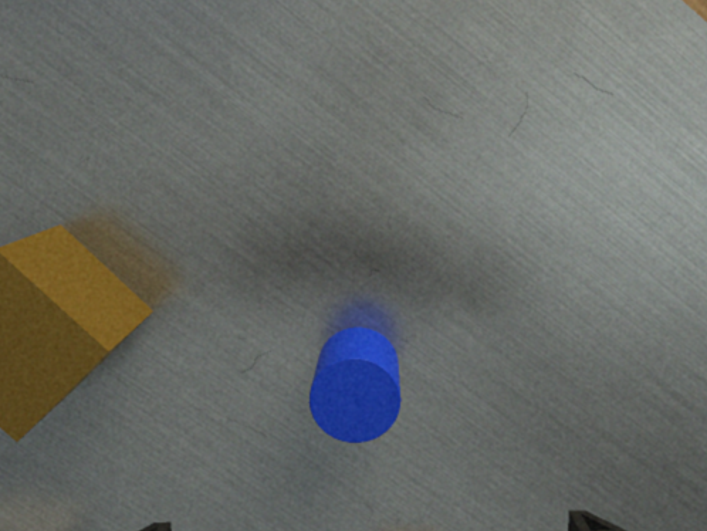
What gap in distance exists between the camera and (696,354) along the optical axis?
10.79 inches

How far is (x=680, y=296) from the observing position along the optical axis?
10.60 inches

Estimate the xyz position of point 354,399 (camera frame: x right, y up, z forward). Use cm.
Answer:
(0.0, -4.6, 24.6)

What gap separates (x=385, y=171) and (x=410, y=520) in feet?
0.475

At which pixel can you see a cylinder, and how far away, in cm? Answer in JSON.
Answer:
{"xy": [355, 386], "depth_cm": 24.5}

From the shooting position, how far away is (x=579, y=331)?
27.4cm

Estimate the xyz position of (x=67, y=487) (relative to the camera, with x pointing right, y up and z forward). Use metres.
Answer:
(-0.118, -0.092, 0.297)

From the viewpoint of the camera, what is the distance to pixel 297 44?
255 mm

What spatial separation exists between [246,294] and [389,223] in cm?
6.1

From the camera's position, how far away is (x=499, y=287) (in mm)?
271

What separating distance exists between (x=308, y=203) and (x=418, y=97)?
0.181 feet

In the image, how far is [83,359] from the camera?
23.4cm

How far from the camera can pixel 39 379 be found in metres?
0.236

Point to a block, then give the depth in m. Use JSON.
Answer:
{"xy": [30, 328], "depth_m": 0.233}

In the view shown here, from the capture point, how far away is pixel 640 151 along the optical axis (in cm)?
25.8

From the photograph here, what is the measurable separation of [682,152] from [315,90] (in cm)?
13.5
